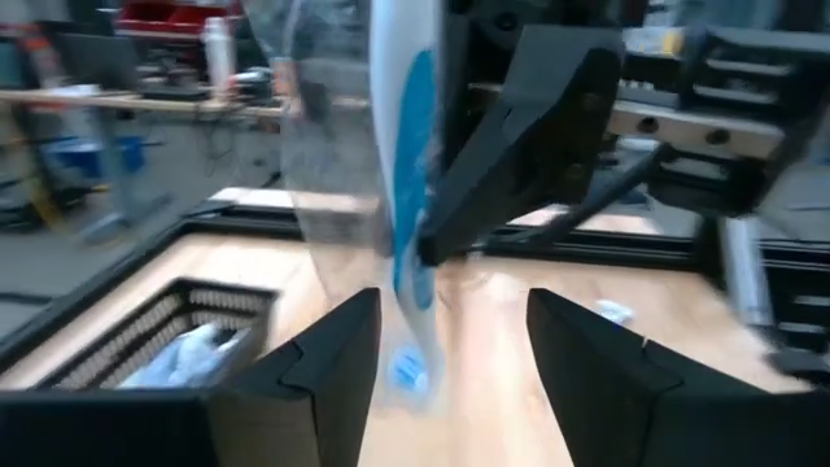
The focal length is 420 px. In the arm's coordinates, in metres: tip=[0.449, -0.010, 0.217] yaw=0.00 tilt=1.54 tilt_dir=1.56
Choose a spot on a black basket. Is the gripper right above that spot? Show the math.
Black basket: at (191, 304)
Going straight down, the gripper lands at: (457, 310)
Error right in the image ~ -0.224 m
Error up in the image ~ 0.263 m
Image right, in the arm's axes = (cos(yaw), sin(yaw)) = (cos(0.00), sin(0.00)) = (1.000, 0.000)
Image up, in the arm's axes = (-sin(yaw), cos(yaw)) = (0.000, 1.000)
Move = error right * image right + error up * image up = -0.224 * (1.000, 0.000) + 0.263 * (0.000, 1.000) = (-0.224, 0.263) m
New position = tip + move = (0.449, -0.010) + (-0.224, 0.263) = (0.225, 0.253) m
Distance to move = sqrt((-0.224)**2 + 0.263**2) = 0.345 m
Lined up (within 0.02 m)? 0.345 >= 0.02, so no
